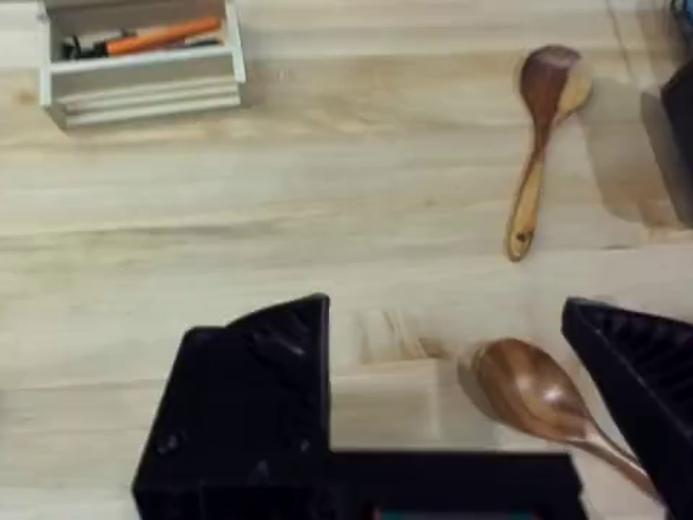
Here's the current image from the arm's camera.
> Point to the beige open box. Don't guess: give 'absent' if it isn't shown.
(140, 59)
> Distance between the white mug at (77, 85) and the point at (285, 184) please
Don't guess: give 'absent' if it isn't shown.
absent
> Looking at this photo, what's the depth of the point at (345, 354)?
17.8 in
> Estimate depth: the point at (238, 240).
19.0 in
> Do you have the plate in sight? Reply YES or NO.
NO
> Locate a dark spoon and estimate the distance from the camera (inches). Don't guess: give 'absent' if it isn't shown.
(537, 397), 17.3 in
